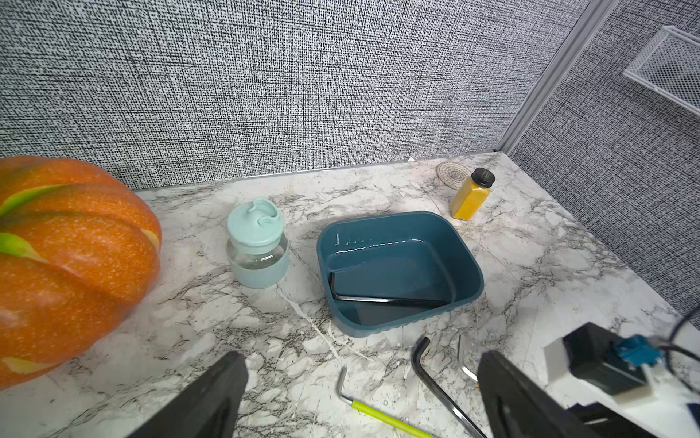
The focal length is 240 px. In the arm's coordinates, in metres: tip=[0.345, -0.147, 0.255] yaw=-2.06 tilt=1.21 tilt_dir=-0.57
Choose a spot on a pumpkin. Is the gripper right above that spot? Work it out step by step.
Pumpkin: at (78, 230)
Going straight down, the gripper lands at: (311, 424)
Error right in the image ≈ -0.234 m
Error up in the image ≈ 0.119 m
Image right, in the arm's axes = (cos(yaw), sin(yaw)) = (cos(-2.06), sin(-2.06)) = (-0.470, -0.883)
Image up, in the arm's axes = (-sin(yaw), cos(yaw)) = (0.883, -0.470)
Move = error right × image right + error up × image up = -0.234 × (-0.470, -0.883) + 0.119 × (0.883, -0.470) = (0.215, 0.151) m
Target = tip + move = (0.345, -0.147) + (0.215, 0.151) = (0.560, 0.004) m
Distance to move = √(0.215² + 0.151²) = 0.263 m
Lined up (within 0.02 m)? 0.263 ≥ 0.02, so no
